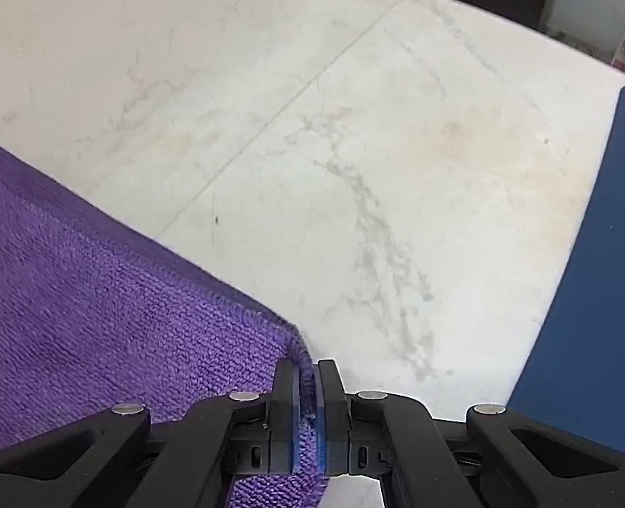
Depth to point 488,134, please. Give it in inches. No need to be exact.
10
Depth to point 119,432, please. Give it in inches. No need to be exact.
3
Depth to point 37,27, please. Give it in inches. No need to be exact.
13
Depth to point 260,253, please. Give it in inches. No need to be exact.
9
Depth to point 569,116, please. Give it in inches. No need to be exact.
10
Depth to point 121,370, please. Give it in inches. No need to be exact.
7
